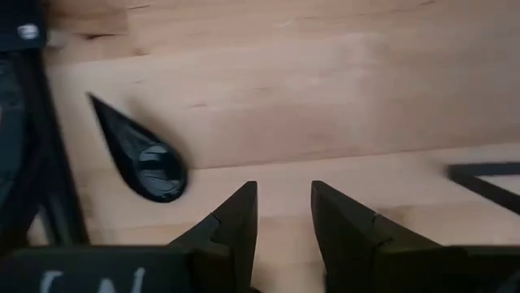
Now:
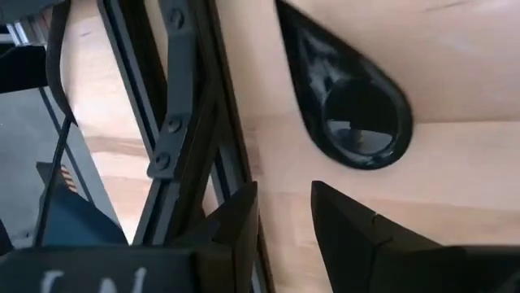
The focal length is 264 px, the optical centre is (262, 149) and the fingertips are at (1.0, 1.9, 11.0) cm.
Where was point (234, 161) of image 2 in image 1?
[65, 206]
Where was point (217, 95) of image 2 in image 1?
[48, 154]
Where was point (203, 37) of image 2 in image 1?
[36, 113]
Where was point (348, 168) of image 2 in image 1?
[155, 203]
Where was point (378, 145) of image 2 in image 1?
[169, 185]
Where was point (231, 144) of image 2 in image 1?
[62, 193]
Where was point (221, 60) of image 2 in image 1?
[54, 128]
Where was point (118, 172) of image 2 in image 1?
out of view
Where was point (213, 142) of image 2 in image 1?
[41, 188]
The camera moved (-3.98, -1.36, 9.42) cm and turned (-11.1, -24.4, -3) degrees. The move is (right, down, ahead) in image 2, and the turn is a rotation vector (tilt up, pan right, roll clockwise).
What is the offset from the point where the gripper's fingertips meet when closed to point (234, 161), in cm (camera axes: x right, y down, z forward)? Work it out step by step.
Same point in image 1: (65, 206)
Lens distortion: small
Without the rotation = (65, 206) rotated by (11.1, 24.4, 3) degrees = (205, 142)
Parallax in x = 205 - 234 = -29 px
Pixels from centre = 205 - 262 = -57 px
Depth = (focal length × move right - pixels from centre × move ahead) / parallax = (264 × (-3.98) - (-57) × 9.42) / (-29) = (-1050.72 - (-536.94)) / (-29) = -513.78 / (-29) = 17.7 cm
Right of the camera = (x - centre x) × depth / focal length = (234 - 262) × 17.7 / 264 = -1.9 cm
Down from the camera = (y - centre y) × depth / focal length = (161 - 149) × 17.7 / 264 = 0.8 cm
Offset = (right, down, depth) - fingertips = (-1.9, 0.8, 17.7) - (1.0, 1.9, 11.0) = (-2.9, -1.1, 6.7) cm
Between the fingers? no
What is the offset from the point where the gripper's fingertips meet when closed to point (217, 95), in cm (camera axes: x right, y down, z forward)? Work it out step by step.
Same point in image 1: (48, 154)
Lens distortion: small, but there's too little parallax to triangulate reliably
Estimated depth ≈ 15.2 cm
Right of the camera = (x - centre x) × depth / focal length = (217 - 262) × 15.2 / 264 = -2.6 cm
Down from the camera = (y - centre y) × depth / focal length = (95 - 149) × 15.2 / 264 = -3.1 cm
Offset = (right, down, depth) - fingertips = (-2.6, -3.1, 15.2) - (1.0, 1.9, 11.0) = (-3.6, -5.0, 4.2) cm
Between the fingers? no
